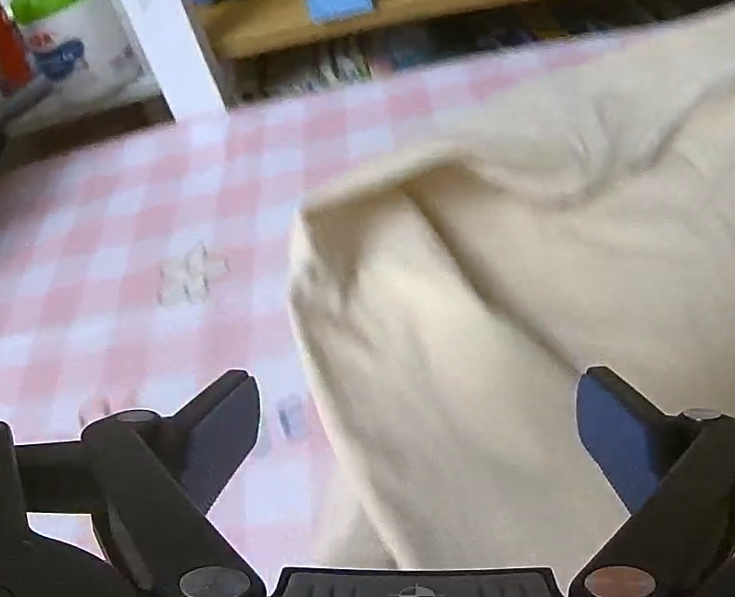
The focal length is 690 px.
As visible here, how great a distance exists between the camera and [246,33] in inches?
17.15

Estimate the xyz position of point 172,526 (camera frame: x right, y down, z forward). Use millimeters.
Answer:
(-22, 26, 74)

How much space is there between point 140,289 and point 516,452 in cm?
21.1

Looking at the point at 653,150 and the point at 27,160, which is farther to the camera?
the point at 27,160

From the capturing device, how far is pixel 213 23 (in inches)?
18.02

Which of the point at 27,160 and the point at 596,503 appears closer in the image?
the point at 596,503

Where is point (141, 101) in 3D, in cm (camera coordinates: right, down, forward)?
(-18.1, -15.1, 51.1)

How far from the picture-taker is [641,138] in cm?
32.3

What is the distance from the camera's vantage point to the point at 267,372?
290 mm

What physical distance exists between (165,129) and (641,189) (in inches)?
12.42

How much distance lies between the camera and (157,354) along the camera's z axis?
0.313m

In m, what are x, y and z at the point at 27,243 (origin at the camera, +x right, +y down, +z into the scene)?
(-0.218, -0.029, 0.405)

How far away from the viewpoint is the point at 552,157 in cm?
30.7

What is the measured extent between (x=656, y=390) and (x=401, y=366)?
3.85 inches

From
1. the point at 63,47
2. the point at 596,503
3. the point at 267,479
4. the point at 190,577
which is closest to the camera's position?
the point at 190,577

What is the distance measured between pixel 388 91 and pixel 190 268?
0.552ft

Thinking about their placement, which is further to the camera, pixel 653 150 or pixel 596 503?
pixel 653 150

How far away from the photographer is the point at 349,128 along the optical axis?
398 millimetres

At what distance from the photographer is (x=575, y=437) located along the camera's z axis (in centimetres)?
23.2

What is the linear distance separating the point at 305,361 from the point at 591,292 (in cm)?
11.8

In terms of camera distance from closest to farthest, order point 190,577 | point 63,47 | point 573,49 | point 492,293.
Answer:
1. point 190,577
2. point 492,293
3. point 573,49
4. point 63,47

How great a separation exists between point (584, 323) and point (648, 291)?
0.031 m

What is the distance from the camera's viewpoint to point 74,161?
1.505 feet
